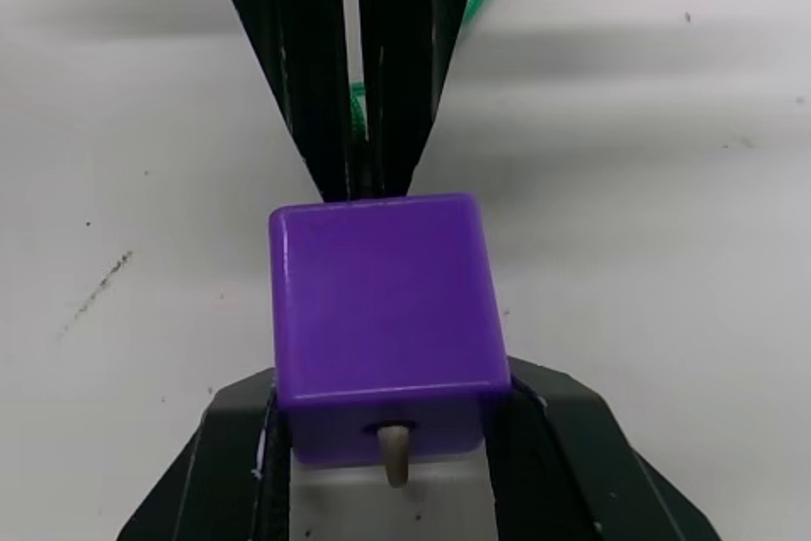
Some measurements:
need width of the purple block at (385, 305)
Probably around 1.1 inches.
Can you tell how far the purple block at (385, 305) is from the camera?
The depth is 3.3 inches.
